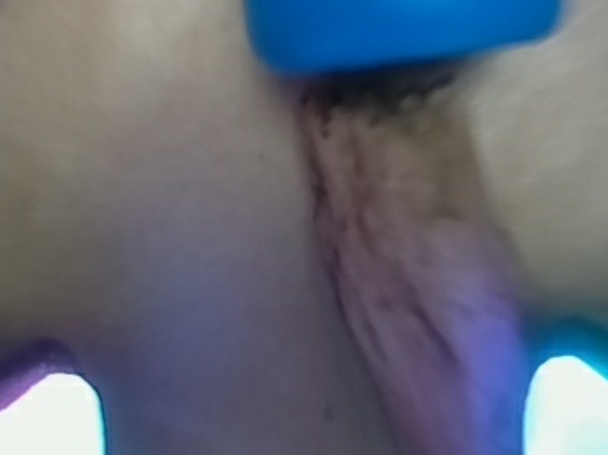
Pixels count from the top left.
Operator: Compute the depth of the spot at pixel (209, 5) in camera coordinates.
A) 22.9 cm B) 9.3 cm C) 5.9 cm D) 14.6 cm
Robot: B
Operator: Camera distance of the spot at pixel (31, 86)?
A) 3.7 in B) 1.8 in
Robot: A
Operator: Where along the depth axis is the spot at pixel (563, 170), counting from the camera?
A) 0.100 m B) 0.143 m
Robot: A
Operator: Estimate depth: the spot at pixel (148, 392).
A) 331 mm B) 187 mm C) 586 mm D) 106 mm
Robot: D
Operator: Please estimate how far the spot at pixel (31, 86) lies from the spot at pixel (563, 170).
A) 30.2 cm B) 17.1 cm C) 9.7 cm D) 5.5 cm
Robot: C
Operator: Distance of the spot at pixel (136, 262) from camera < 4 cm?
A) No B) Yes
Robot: A
